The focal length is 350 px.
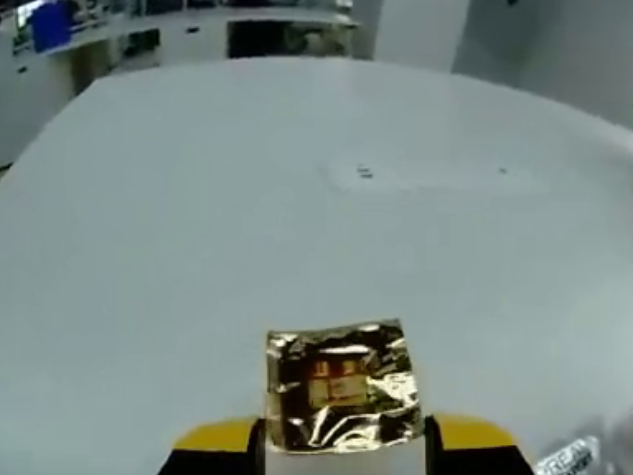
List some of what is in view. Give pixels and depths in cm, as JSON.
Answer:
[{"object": "crinkled gold foil sachet", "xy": [342, 390], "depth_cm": 12.6}, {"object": "white table", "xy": [185, 244], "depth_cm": 25.8}]

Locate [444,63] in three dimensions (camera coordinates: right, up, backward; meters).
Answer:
(0.993, 1.418, -2.422)

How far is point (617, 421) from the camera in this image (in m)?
0.15

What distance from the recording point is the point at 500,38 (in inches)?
92.04

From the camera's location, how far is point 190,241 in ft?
0.86

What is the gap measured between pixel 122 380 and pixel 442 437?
17.6 cm

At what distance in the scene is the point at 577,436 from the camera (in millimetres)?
150

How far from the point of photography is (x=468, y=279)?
0.25 meters

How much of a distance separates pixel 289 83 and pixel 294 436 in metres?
0.61

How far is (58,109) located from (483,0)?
350.5 cm

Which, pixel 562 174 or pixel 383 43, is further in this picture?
pixel 383 43

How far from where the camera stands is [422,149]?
425 mm

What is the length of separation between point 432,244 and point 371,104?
0.34m

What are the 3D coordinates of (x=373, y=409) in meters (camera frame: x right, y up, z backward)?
(0.021, -0.065, -0.121)

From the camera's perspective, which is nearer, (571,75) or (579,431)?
(579,431)

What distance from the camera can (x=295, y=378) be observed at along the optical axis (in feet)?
0.44

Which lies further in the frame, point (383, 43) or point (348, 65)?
point (383, 43)

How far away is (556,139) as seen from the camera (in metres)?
0.60
